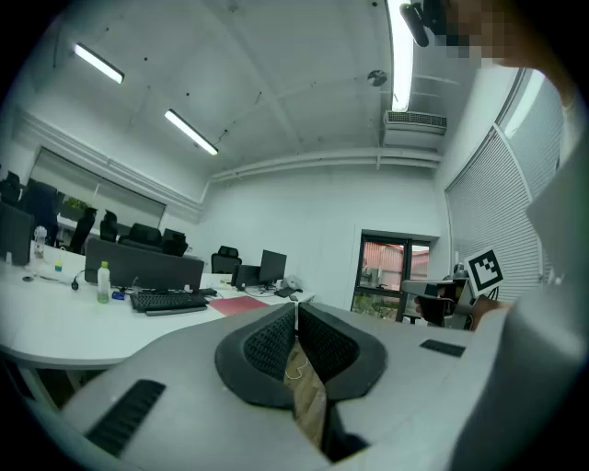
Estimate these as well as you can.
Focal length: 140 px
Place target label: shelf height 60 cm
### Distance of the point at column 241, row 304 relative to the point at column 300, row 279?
128 centimetres

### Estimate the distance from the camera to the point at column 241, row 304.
93 centimetres

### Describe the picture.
A fisheye view past a gripper's dark jaws shows a white-walled office with desks, a keyboard, monitors and chairs, and part of a person at the upper right.

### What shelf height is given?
The shelf height given is 60 cm.

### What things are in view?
Desks, keyboard, bottle, monitors, office chairs, ceiling lights, gripper jaws, black-and-white marker.

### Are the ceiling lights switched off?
No, the ceiling lights are on.

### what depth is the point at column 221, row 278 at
154 centimetres

